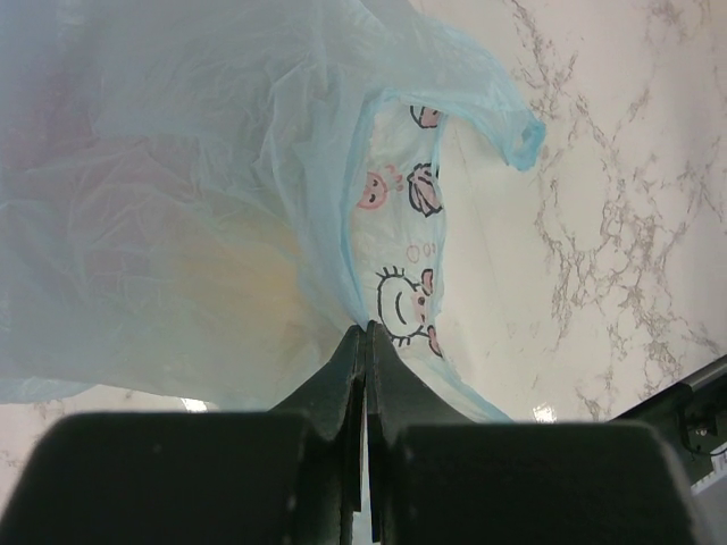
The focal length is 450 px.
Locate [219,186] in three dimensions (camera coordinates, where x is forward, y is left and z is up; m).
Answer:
(0.319, 0.108, 0.063)

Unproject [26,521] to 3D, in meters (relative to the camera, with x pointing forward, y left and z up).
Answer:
(0.029, 0.023, -0.016)

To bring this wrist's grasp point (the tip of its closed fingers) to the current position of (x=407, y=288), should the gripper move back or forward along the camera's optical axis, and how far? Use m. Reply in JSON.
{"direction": "forward", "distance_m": 0.191}

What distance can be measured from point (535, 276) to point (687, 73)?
0.27 metres

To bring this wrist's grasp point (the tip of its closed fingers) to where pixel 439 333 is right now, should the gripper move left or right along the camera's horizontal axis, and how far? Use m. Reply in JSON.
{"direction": "right", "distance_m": 0.061}

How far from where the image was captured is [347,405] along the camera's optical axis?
0.269ft

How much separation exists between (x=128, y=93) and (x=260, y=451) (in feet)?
1.12

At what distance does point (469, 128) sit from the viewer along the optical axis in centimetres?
37.3

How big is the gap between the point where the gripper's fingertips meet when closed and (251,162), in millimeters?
216

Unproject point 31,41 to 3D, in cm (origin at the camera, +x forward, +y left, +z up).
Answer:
(27.5, 21.1, 14.5)

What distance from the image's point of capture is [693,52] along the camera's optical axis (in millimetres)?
445

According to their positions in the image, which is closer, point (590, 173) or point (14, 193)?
point (14, 193)

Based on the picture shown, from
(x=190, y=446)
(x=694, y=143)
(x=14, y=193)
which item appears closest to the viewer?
(x=190, y=446)

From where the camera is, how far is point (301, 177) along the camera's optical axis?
0.32 meters

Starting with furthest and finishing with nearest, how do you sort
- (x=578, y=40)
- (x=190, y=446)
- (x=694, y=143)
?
1. (x=694, y=143)
2. (x=578, y=40)
3. (x=190, y=446)

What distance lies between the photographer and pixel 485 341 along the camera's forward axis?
39.7 centimetres

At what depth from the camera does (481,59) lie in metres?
0.36

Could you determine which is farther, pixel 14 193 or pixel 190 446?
pixel 14 193

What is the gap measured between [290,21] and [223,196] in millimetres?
137

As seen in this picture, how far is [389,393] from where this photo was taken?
0.287 feet

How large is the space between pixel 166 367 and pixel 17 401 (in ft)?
0.30

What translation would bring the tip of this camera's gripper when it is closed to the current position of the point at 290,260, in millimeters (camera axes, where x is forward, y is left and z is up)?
(180, 57, 29)

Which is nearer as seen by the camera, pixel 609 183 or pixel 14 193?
pixel 14 193

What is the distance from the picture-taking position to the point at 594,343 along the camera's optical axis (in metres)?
0.44

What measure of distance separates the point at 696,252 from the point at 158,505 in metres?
0.57

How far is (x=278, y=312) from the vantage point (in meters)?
0.33

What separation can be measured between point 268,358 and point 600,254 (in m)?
0.33
